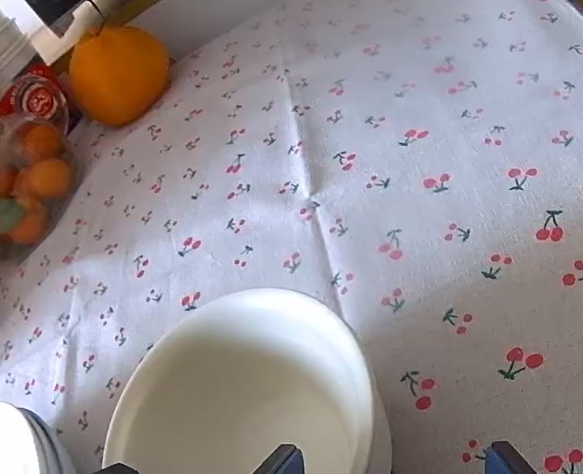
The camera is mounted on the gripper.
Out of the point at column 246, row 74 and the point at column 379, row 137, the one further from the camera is the point at column 246, row 74.
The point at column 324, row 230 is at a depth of 29.1 centimeters.
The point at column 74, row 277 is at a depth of 39.8 centimeters.
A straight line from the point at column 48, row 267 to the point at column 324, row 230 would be 25.5 centimeters long.
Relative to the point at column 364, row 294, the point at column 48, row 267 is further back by 17.5 centimeters.
